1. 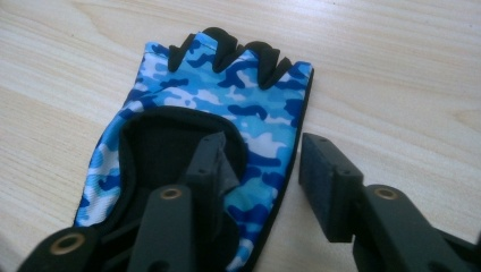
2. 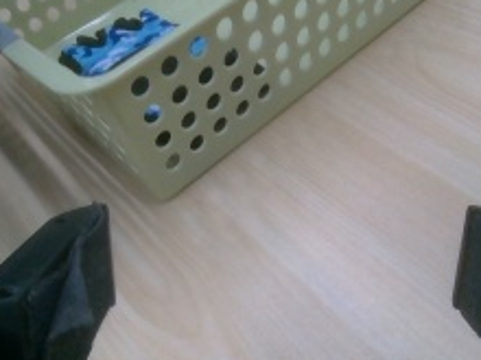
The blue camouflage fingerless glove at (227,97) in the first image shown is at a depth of 12cm.
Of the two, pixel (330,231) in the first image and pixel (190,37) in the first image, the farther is pixel (190,37) in the first image.
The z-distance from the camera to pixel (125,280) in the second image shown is 22cm.
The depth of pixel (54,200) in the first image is 12cm.
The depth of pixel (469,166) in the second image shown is 22cm.
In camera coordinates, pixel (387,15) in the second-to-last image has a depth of 14cm.
